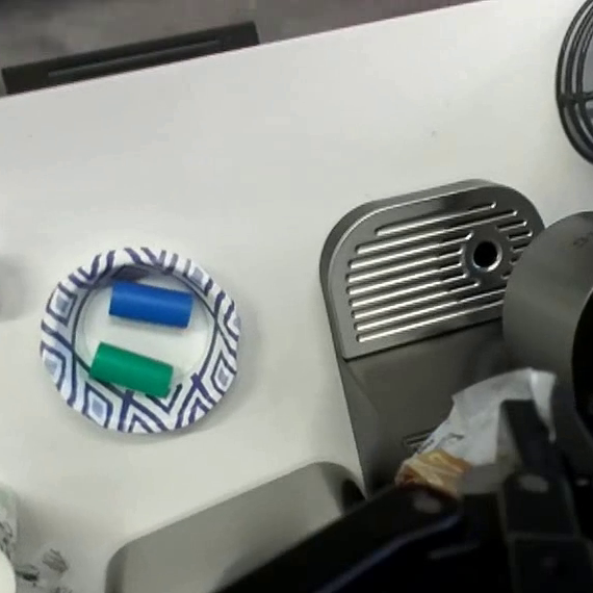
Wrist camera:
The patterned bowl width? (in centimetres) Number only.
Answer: 14.8
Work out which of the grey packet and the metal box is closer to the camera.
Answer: grey packet
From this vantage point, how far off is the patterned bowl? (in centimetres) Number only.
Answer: 62.7
